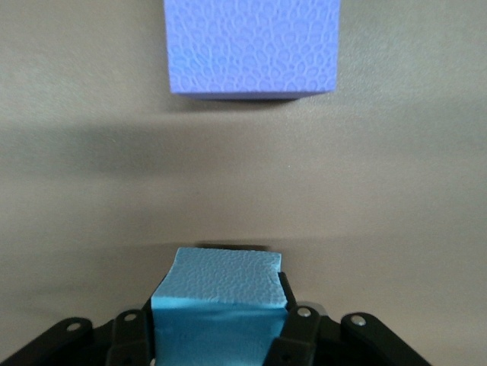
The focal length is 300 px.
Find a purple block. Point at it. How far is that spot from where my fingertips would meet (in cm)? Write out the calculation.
Where the fingertips would meet: at (225, 291), depth ≈ 16.4 cm
Purple block: at (251, 46), depth ≈ 9.8 cm
Forward = object depth − fingertip depth = 9.8 − 16.4 = -6.6 cm
Right of the fingertips ≈ 1.3 cm
Down from the fingertips ≈ -10.6 cm
Distance = √(forward² + right² + down²) = √((-6.6)² + 1.3² + (-10.6)²) = 12.6 cm
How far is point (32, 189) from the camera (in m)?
0.164
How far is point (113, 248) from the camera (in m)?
0.174
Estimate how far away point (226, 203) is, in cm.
17.0
